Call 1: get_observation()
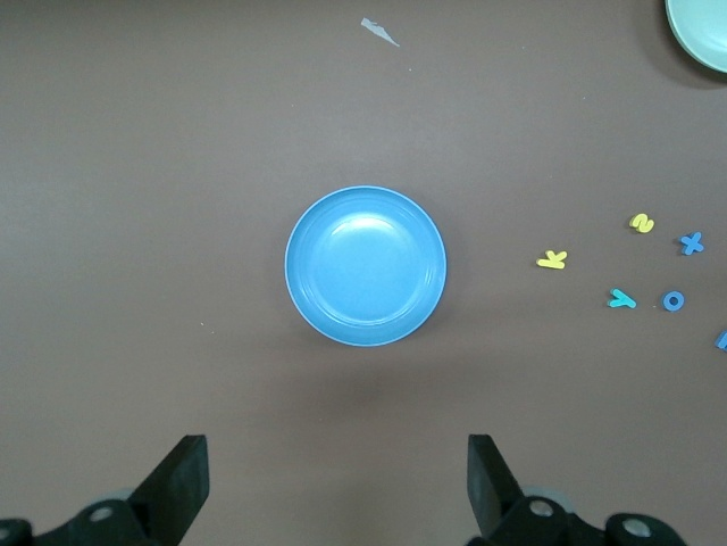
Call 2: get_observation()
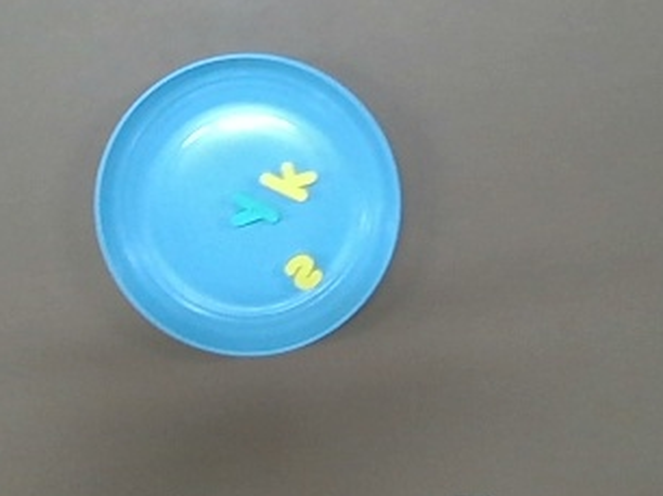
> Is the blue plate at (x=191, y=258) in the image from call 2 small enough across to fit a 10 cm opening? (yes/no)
no
